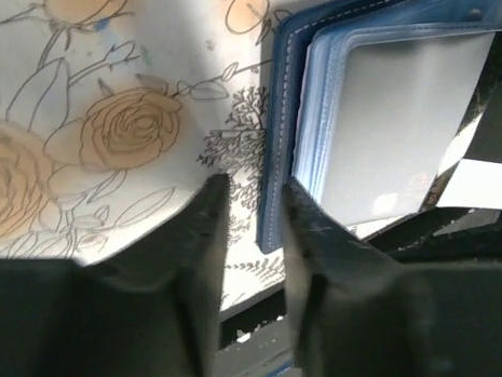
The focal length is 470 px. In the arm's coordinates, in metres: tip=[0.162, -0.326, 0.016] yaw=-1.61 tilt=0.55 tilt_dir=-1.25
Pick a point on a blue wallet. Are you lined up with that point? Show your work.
Blue wallet: at (461, 7)
Spot straight below the gripper: (242, 171)
Error right in the image ≈ 0.066 m
Error up in the image ≈ 0.051 m
Image right, in the arm's axes = (cos(yaw), sin(yaw)) = (cos(-1.61), sin(-1.61)) = (-0.039, -0.999)
Image up, in the arm's axes = (-sin(yaw), cos(yaw)) = (0.999, -0.039)
Move = error right × image right + error up × image up = 0.066 × (-0.039, -0.999) + 0.051 × (0.999, -0.039) = (0.048, -0.068) m
Target = tip + move = (0.162, -0.326) + (0.048, -0.068) = (0.210, -0.394) m
Length of the move = √(0.048² + (-0.068)²) = 0.083 m
Lined up (within 0.02 m)? 0.083 ≥ 0.02, so no
